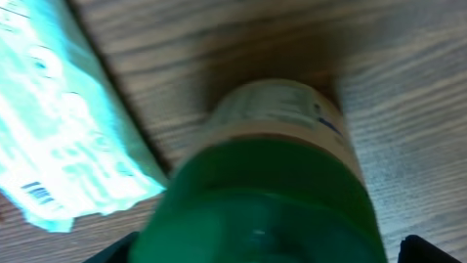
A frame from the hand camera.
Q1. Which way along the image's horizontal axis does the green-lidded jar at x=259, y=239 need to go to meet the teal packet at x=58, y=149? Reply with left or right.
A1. left

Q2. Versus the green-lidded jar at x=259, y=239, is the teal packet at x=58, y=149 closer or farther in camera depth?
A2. farther

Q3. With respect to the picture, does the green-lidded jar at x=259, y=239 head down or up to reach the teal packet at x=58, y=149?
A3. up

